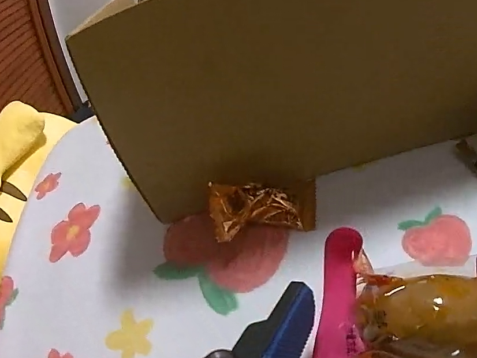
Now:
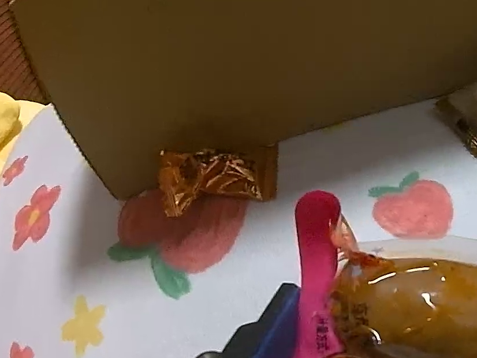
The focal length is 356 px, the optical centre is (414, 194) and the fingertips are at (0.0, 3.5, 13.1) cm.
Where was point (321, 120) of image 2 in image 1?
[353, 159]
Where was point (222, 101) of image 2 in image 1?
[266, 141]
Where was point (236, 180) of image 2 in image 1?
[280, 211]
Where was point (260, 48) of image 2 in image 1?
[299, 95]
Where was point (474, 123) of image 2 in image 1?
out of view
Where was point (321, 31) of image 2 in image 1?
[353, 81]
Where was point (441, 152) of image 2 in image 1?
[461, 189]
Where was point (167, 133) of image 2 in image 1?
[213, 165]
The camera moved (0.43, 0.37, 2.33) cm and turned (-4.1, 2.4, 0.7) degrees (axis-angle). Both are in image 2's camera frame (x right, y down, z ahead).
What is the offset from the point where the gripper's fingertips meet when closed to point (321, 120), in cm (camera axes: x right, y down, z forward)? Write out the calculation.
In image 1: (353, 159)
Lens distortion: too large to triangulate
Estimated depth ≈ 17.3 cm
Right of the camera ≈ -4.7 cm
Down from the camera ≈ -3.7 cm
From the fingertips = (right, down, depth) - fingertips = (-4.7, -3.7, 17.3) - (0.0, 3.5, 13.1) = (-4.7, -7.2, 4.2) cm
Between the fingers? no
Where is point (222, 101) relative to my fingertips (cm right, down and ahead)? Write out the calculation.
In image 1: (266, 141)
Lens distortion: too large to triangulate
Estimated depth ≈ 13.6 cm
Right of the camera ≈ -8.4 cm
Down from the camera ≈ -4.1 cm
From the fingertips = (right, down, depth) - fingertips = (-8.4, -4.1, 13.6) - (0.0, 3.5, 13.1) = (-8.4, -7.6, 0.5) cm
Between the fingers? no
